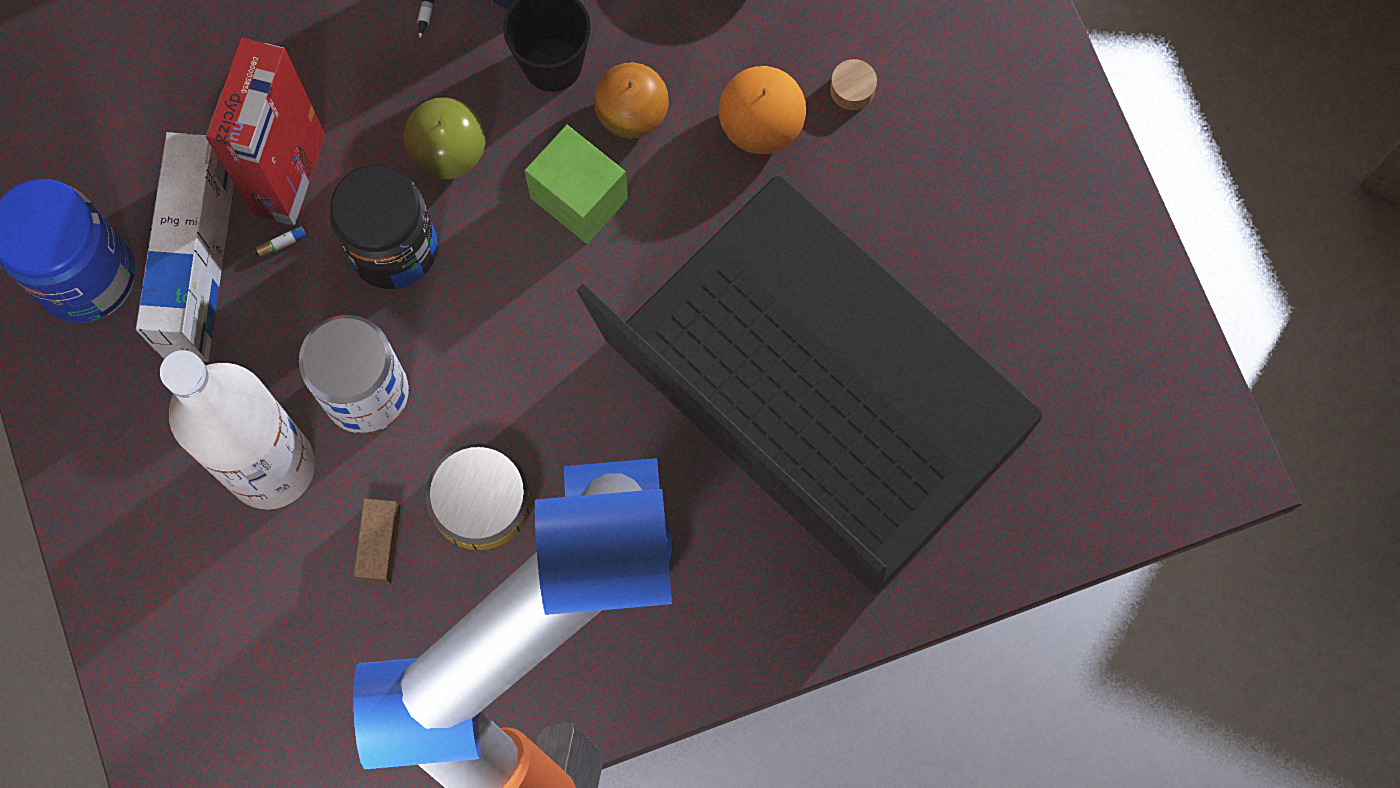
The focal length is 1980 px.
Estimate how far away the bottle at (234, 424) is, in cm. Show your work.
Physical span ≈ 7.3 cm
Edges: (198, 461), (268, 391)
Span in pixels = √((268 − 198)² + (461 − 391)²) = 99 px
Distance from the camera = focal length × physical span ÷ span in pixels = 1980 × 7.3 ÷ 99 = 146.0 cm
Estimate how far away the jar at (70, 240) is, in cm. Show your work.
Physical span ≈ 8.5 cm
Edges: (23, 288), (99, 212)
Span in pixels = √((99 − 23)² + (288 − 212)²) = 107 px
Distance from the camera = focal length × physical span ÷ span in pixels = 1980 × 8.5 ÷ 107 = 157.3 cm
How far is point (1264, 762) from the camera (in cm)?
239.6
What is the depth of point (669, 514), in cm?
166.2
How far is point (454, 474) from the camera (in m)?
1.634
